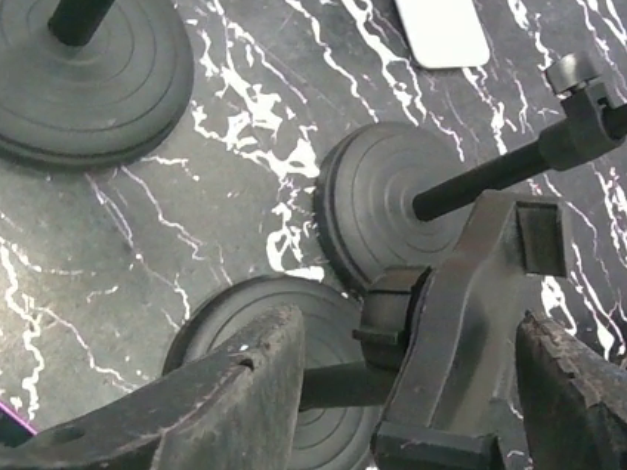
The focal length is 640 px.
Could you figure out which of the point at (130, 294) and the point at (181, 387) is farther away?
the point at (130, 294)
Could you figure out which of the point at (450, 339) and the point at (357, 259) is farther away?
the point at (357, 259)
Could you figure out which of the point at (30, 28) and the point at (237, 93) is farther away?
the point at (237, 93)
Estimate the true distance between the point at (130, 294) and the point at (30, 28). Use centimetres.
11.7 centimetres
What distance separates the point at (181, 387) from the point at (237, 93)? Use centimetres.
26.4 centimetres
